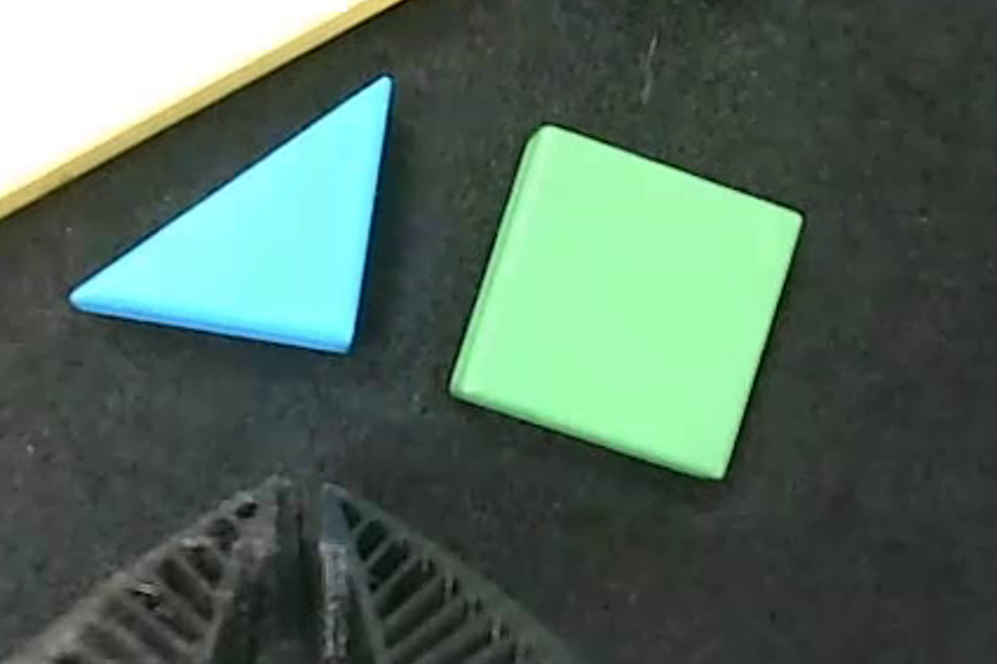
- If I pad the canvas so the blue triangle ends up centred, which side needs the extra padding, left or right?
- Left.
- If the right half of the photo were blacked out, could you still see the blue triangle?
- Yes.
